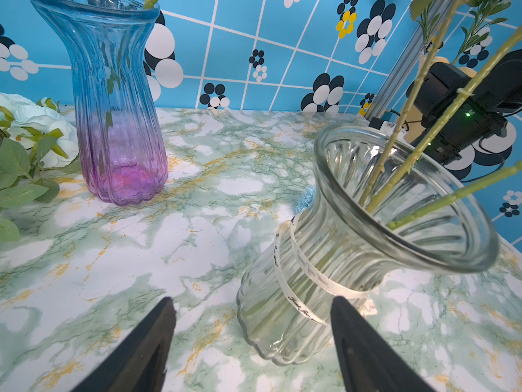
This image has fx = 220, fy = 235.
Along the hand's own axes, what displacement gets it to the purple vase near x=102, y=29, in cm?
11.7 centimeters left / 11.2 centimeters up / 14.5 centimeters forward

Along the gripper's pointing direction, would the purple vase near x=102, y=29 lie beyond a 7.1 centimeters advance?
yep

